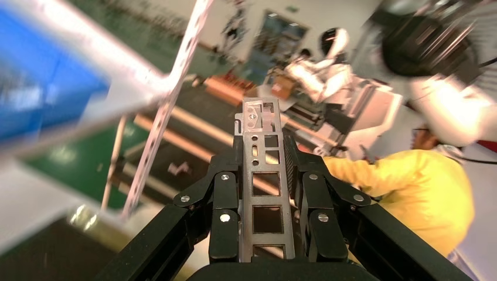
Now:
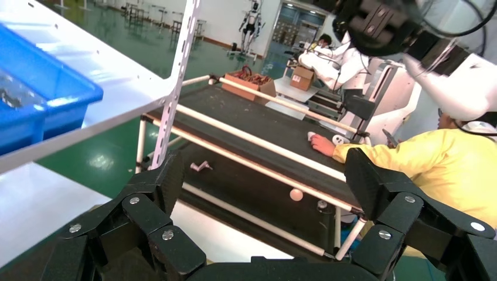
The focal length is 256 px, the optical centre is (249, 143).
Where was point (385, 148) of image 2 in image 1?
[365, 164]
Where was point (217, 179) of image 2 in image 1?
hidden
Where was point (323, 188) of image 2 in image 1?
hidden
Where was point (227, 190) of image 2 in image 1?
hidden
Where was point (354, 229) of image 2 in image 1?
hidden
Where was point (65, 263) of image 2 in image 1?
on the gripper
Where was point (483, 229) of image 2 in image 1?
on the gripper
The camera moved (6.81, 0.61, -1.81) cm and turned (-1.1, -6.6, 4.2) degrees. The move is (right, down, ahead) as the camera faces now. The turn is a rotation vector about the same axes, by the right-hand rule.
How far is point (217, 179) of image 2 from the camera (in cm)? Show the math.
In image 1: hidden, so can't triangulate
Estimated depth: about 139.5 cm
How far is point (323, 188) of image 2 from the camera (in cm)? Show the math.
In image 1: hidden, so can't triangulate
Estimated depth: about 100.5 cm
